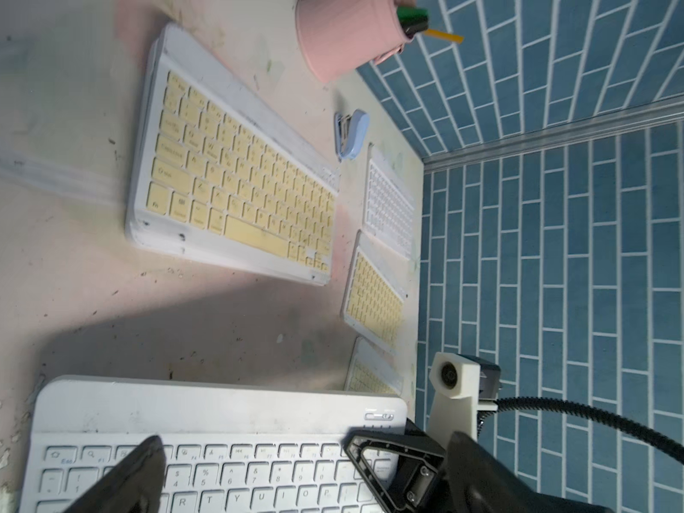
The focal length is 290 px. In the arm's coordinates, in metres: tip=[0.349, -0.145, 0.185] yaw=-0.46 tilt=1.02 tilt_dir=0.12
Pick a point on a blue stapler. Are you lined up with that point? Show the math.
Blue stapler: at (350, 125)
Where the gripper would land, going straight down: (108, 356)
Gap right in the picture ≈ 0.283 m
Gap up in the picture ≈ 0.251 m
Picture right, in the arm's axes = (cos(yaw), sin(yaw)) = (cos(-0.46), sin(-0.46)) = (0.896, -0.444)
Picture up, in the arm's axes = (-sin(yaw), cos(yaw)) = (0.444, 0.896)
Move = gap right * picture right + gap up * picture up = 0.283 * (0.896, -0.444) + 0.251 * (0.444, 0.896) = (0.365, 0.099) m
New position = tip + move = (0.349, -0.145) + (0.365, 0.099) = (0.714, -0.046) m
Length of the move = sqrt(0.365^2 + 0.099^2) = 0.378 m
Lined up (within 0.02 m)? 0.378 >= 0.02, so no
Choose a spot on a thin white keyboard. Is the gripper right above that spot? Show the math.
Thin white keyboard: at (251, 474)
Where the gripper would land, going straight down: (108, 356)
Gap right in the picture ≈ 0.054 m
Gap up in the picture ≈ -0.070 m
Picture right, in the arm's axes = (cos(yaw), sin(yaw)) = (cos(-0.46), sin(-0.46)) = (0.896, -0.444)
Picture up, in the arm's axes = (-sin(yaw), cos(yaw)) = (0.444, 0.896)
Move = gap right * picture right + gap up * picture up = 0.054 * (0.896, -0.444) + (-0.070) * (0.444, 0.896) = (0.017, -0.087) m
New position = tip + move = (0.349, -0.145) + (0.017, -0.087) = (0.366, -0.232) m
Length of the move = sqrt(0.017^2 + (-0.087)^2) = 0.089 m
Lined up (within 0.02 m)? 0.089 >= 0.02, so no
